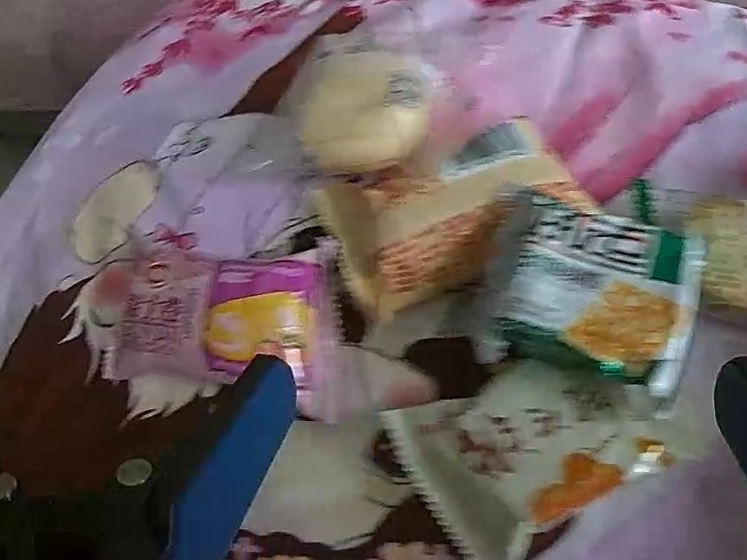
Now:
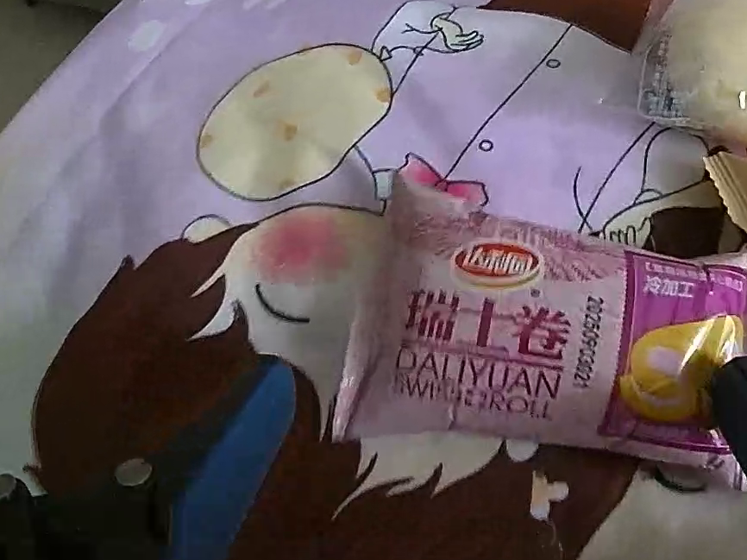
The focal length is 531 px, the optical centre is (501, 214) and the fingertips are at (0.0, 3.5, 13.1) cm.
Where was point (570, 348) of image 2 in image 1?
[181, 316]
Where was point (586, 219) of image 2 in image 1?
[249, 246]
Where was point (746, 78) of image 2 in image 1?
[326, 128]
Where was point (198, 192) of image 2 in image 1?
[68, 264]
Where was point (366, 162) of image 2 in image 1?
[140, 232]
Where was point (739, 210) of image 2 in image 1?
[333, 221]
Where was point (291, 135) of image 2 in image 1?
[109, 223]
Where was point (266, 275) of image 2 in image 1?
[96, 304]
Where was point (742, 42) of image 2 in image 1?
[324, 103]
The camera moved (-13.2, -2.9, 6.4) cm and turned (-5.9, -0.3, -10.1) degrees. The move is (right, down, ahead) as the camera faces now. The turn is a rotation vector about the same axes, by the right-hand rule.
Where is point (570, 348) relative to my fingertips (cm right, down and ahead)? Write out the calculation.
In image 1: (181, 316)
Lens distortion: too large to triangulate
Depth by eye: about 10.5 cm
Right of the camera = (x - centre x) * depth / focal length = (570 - 501) * 10.5 / 531 = 1.4 cm
Down from the camera = (y - centre y) * depth / focal length = (348 - 214) * 10.5 / 531 = 2.6 cm
From the fingertips = (right, down, depth) - fingertips = (1.4, 2.6, 10.5) - (0.0, 3.5, 13.1) = (1.4, -0.9, -2.6) cm
Would the fingertips close on that exact spot? maybe
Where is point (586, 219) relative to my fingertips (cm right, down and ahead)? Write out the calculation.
In image 1: (249, 246)
Lens distortion: too large to triangulate
Depth by eye: about 15.0 cm
Right of the camera = (x - centre x) * depth / focal length = (586 - 501) * 15.0 / 531 = 2.4 cm
Down from the camera = (y - centre y) * depth / focal length = (219 - 214) * 15.0 / 531 = 0.1 cm
From the fingertips = (right, down, depth) - fingertips = (2.4, 0.1, 15.0) - (0.0, 3.5, 13.1) = (2.4, -3.4, 1.9) cm
Would the fingertips close on that exact spot? no
